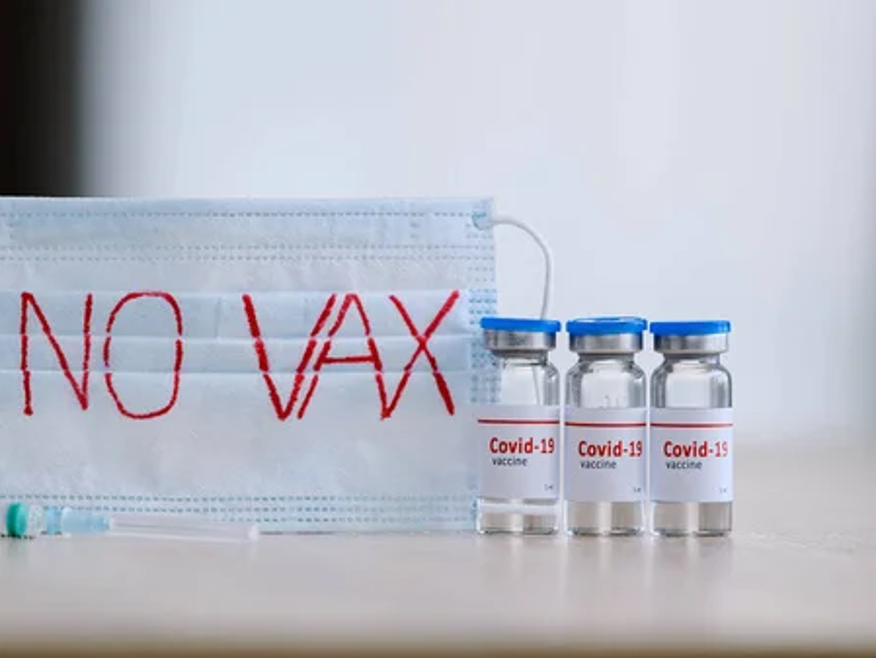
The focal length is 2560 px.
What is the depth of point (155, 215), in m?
0.764
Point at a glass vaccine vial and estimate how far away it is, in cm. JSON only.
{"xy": [605, 428], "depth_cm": 72.2}
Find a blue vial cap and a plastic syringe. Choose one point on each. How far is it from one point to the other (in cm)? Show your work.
Blue vial cap: at (607, 327), depth ≈ 72.4 cm
Plastic syringe: at (22, 518), depth ≈ 73.1 cm
Difference across the image ≈ 17.5 cm
Depth difference = 73.1 - 72.4 = 0.7 cm
Distance = √(difference across the image² + depth difference²) = √(17.5² + 0.7²) = 17.5 cm
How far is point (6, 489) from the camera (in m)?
0.757
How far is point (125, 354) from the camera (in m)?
0.759
